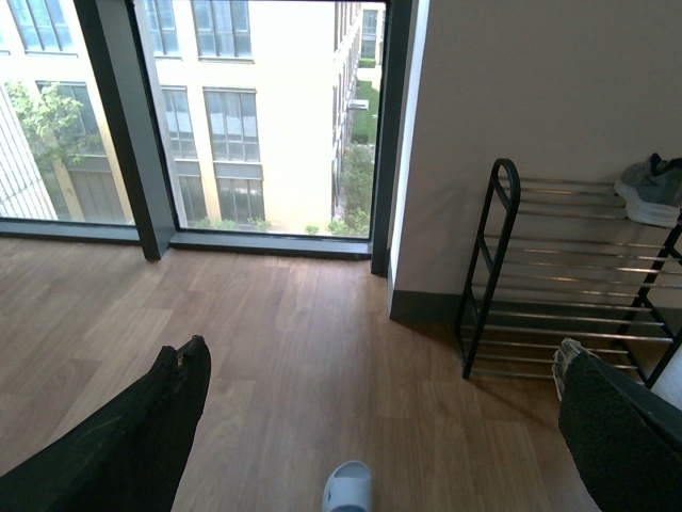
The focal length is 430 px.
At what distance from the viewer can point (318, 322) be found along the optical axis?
45.73 inches

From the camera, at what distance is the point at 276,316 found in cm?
118.8

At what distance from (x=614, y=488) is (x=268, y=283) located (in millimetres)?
1279

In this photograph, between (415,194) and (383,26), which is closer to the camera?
(415,194)

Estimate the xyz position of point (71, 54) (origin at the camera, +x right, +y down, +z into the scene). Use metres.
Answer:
(-0.872, -0.671, 1.366)

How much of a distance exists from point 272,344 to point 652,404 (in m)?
1.06

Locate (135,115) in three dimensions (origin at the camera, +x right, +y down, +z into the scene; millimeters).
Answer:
(-629, -448, 1296)

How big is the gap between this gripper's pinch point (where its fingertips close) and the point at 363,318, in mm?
1084

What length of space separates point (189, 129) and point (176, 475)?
1.56 meters

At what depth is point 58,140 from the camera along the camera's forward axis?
5.086 ft

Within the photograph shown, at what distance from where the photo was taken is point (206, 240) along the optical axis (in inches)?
62.06

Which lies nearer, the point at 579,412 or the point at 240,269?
the point at 579,412

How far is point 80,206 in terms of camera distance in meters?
1.71

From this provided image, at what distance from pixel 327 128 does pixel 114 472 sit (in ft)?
4.72

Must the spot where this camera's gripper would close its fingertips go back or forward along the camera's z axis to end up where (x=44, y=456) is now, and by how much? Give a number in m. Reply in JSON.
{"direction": "back", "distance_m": 0.041}

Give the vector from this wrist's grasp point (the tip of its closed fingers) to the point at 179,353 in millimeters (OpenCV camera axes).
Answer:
(-42, -2, -14)

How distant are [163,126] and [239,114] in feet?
0.88

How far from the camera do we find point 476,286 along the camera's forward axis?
102.0 centimetres

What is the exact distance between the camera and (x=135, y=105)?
128.9cm

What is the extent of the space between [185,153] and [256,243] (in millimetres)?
413

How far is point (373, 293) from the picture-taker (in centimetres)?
127.3

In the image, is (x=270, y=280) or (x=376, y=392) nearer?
(x=376, y=392)

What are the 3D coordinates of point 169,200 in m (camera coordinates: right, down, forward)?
(-0.621, -0.225, 1.540)

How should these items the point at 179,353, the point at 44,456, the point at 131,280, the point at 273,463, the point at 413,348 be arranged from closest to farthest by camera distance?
1. the point at 44,456
2. the point at 179,353
3. the point at 273,463
4. the point at 413,348
5. the point at 131,280

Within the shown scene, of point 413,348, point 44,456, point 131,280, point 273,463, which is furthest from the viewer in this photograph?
point 131,280

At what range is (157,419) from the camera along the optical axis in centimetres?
7.5

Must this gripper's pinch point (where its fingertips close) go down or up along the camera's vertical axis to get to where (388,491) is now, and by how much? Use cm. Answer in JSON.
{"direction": "down", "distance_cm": 40.3}
